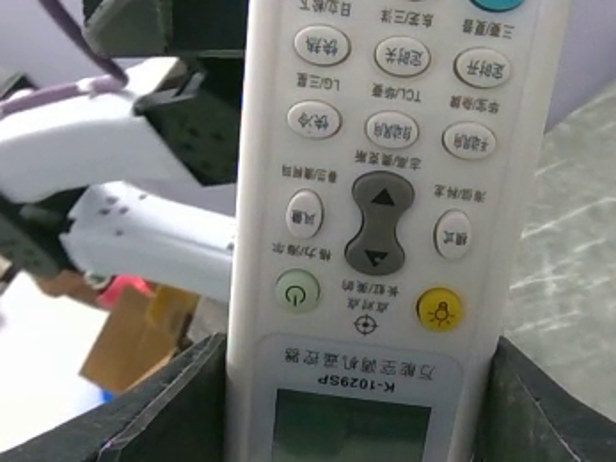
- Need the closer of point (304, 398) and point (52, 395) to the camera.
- point (304, 398)
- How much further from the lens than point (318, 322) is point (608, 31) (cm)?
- 53.6 cm
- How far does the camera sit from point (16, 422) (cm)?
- 230.3 cm
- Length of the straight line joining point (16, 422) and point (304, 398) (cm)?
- 243.6 cm
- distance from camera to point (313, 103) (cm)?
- 11.3 cm
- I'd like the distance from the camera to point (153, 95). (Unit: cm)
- 37.5 cm
